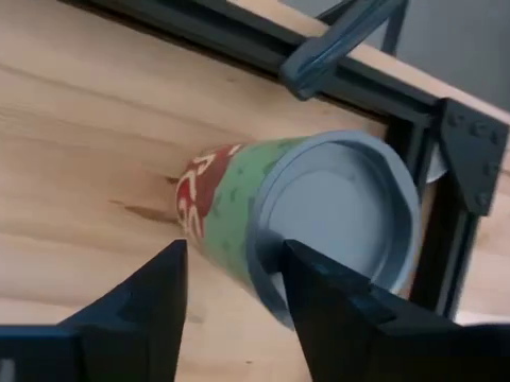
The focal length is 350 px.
[INFO] fingertip aim correction toward the green-and-red can at x=295, y=216: right 1.8cm, then up 1.0cm
[INFO] the green-and-red can at x=295, y=216 depth: 11.1cm
